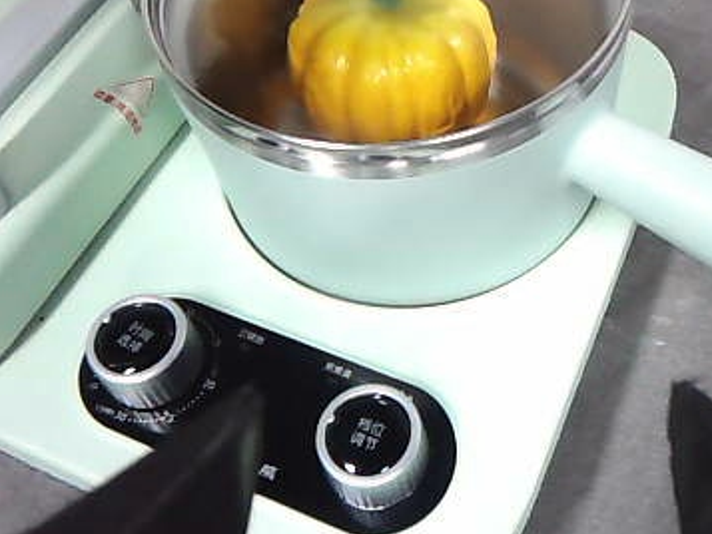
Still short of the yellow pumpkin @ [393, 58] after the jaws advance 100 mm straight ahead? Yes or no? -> yes
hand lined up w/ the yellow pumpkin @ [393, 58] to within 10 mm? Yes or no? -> no
